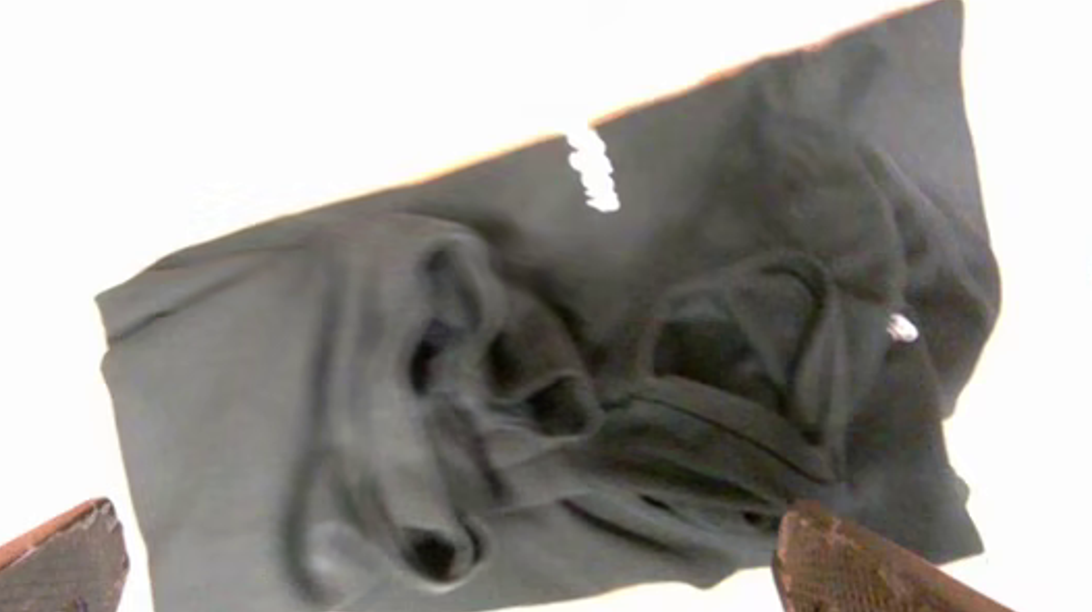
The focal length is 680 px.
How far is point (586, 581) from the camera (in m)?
0.299
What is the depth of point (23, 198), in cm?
25.7
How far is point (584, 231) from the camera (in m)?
0.286
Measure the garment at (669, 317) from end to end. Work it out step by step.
Actual size ≈ 39.5 cm
Edge pixels: (114, 393), (994, 274)
Size in pixels = √((994 − 114)² + (393 − 274)²) = 888 px
